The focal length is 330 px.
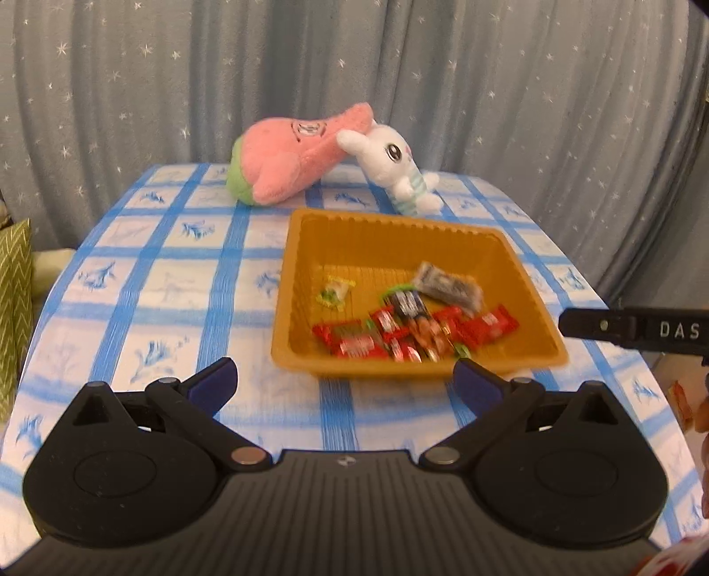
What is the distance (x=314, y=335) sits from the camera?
318 mm

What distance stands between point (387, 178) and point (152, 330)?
1.188 ft

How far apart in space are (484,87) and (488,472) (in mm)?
827

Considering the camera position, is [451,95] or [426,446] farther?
[451,95]

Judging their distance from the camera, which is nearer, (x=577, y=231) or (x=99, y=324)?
(x=99, y=324)

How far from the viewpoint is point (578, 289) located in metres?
0.436

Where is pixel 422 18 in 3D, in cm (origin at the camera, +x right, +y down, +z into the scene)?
(16.1, -55.0, 52.2)

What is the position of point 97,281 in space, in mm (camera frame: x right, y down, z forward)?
(-311, 2, 329)

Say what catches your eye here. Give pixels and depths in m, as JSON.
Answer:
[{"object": "orange plastic tray", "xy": [390, 231], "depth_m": 0.383}, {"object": "pink plush", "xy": [292, 157], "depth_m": 0.438}, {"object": "white bunny plush", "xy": [399, 168], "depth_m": 0.454}]

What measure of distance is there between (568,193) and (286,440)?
1119 mm

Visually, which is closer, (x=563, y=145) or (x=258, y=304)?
(x=258, y=304)

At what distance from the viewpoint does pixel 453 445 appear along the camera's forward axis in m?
0.063

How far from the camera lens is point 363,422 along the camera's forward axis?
0.263m

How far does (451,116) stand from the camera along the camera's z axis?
0.675 meters

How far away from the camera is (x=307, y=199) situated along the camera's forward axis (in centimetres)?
53.7

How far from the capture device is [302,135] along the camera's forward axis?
0.459 meters

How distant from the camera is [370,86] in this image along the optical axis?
22.78 inches

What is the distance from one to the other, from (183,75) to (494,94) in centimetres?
70.4
